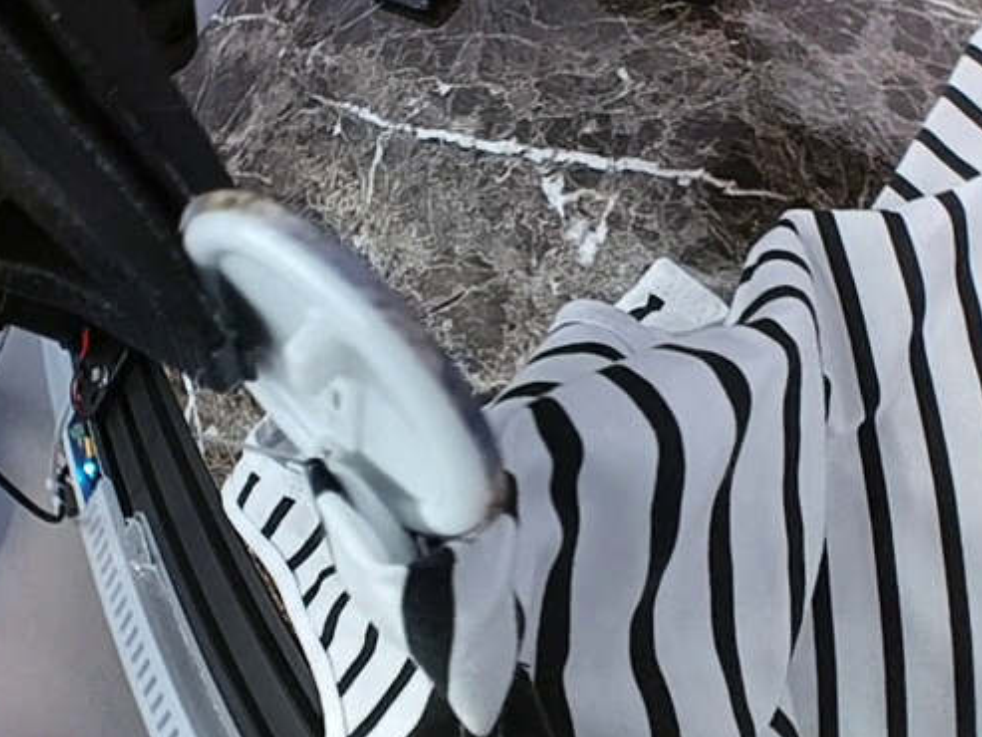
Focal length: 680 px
**Question:** Scanning the photo from its right edge to its left, does the centre come before or after the garment at pixel (819,526)?
**Answer:** after

**Question:** Should a rope on the garment at pixel (819,526) be pulled rightwards to centre it in the frame?
**Answer:** no

